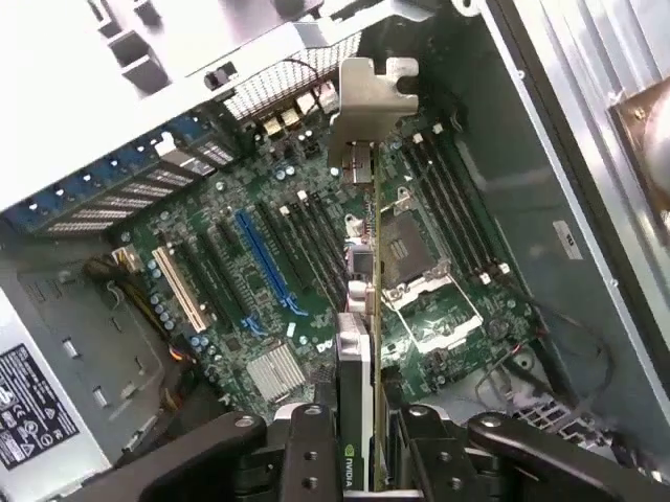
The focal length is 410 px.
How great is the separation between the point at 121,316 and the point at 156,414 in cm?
8.8

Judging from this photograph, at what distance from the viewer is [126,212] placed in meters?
0.359

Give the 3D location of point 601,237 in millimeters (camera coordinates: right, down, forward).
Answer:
(163, -11, 248)

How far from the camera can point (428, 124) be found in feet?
1.249

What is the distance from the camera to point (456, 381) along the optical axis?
1.329 ft

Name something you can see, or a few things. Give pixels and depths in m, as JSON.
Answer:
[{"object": "motherboard", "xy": [251, 282], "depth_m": 0.391}, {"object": "gpu", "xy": [357, 357], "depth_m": 0.138}]

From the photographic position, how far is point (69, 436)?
24.9 cm

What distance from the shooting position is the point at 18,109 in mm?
391

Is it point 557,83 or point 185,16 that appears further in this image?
point 185,16

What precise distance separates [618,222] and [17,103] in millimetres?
511

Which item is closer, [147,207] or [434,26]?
[434,26]

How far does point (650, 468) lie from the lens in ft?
1.055

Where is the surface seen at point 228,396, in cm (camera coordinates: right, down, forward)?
(-10.2, 13.7, 39.9)

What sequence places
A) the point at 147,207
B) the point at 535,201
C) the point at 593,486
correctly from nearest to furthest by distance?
the point at 593,486
the point at 535,201
the point at 147,207

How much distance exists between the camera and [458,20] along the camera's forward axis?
0.829 feet

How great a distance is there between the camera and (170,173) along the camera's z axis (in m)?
0.312

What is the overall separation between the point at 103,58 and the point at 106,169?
0.203 m

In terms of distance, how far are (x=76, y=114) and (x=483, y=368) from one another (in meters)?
0.469
